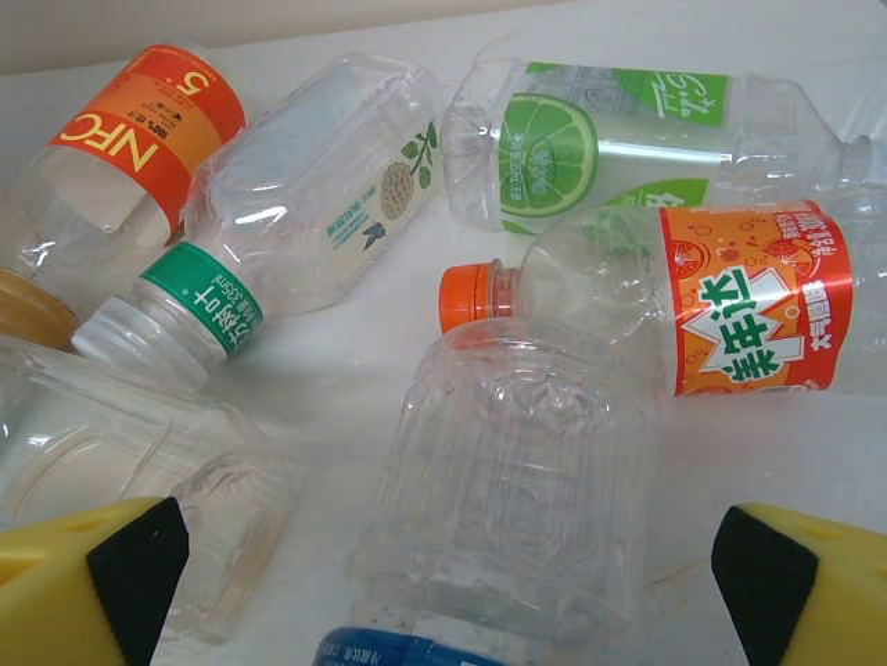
If every pixel's x were replaced by width minus x, which side would the green label @ (186, 271) land on, left or right?
Right.
If this photo were printed on thin paper and viewed from the front, which side would the red-brown label @ (762, 276) be on, right or left?
Right.
If the column index for the red-brown label @ (762, 276) were accidentally copied from the green label @ (186, 271), would it be too large or too small, with columns numbered left to right?
Too small.
